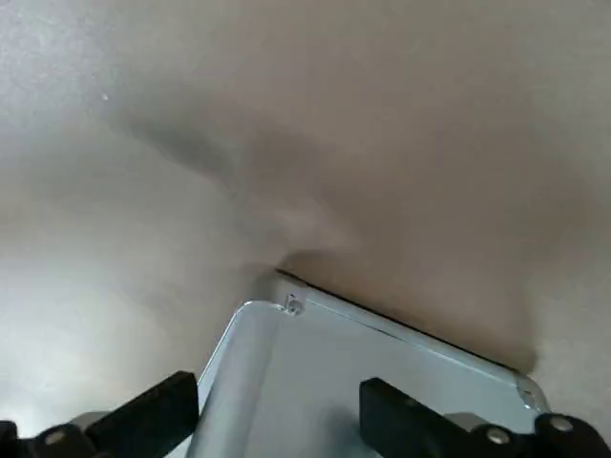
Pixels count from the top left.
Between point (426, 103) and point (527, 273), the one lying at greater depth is point (527, 273).
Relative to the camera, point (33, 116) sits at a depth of 14.7 cm.
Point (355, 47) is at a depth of 11.2 cm.
